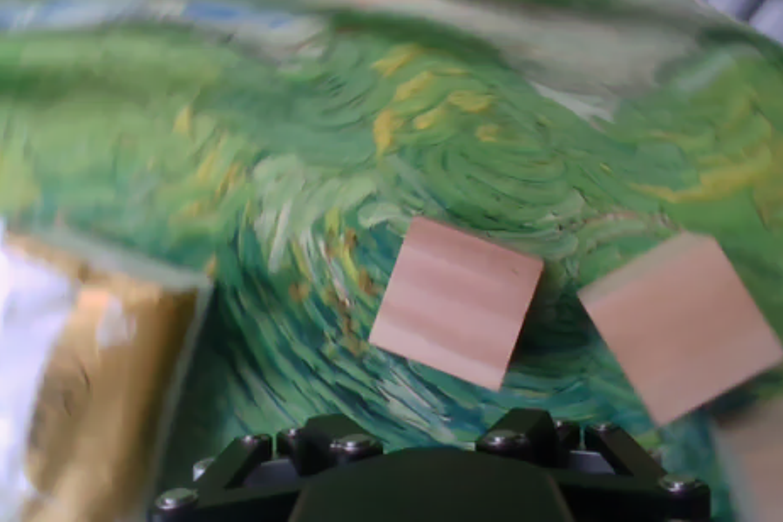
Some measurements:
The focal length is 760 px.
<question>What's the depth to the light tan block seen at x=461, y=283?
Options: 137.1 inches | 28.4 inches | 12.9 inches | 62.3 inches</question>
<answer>12.9 inches</answer>
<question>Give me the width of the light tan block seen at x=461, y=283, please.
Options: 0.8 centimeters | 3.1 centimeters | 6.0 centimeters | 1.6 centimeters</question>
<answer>6.0 centimeters</answer>
